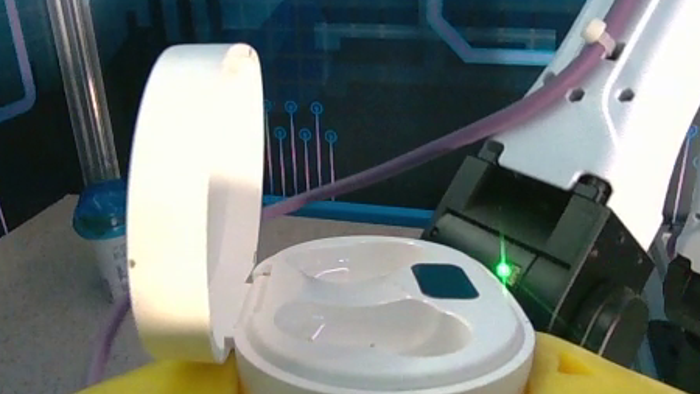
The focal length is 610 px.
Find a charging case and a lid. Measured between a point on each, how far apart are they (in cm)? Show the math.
Charging case: pixel (383, 349), depth ≈ 7.2 cm
Lid: pixel (196, 165), depth ≈ 5.9 cm
Gap in the image plane ≈ 2.9 cm
Depth gap = 7.2 − 5.9 = 1.3 cm
Total distance = √(gap in the image plane² + depth gap²) = √(2.9² + 1.3²) = 3.2 cm
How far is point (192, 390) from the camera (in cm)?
6.9
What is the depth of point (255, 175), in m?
0.10
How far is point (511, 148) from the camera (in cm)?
24.4
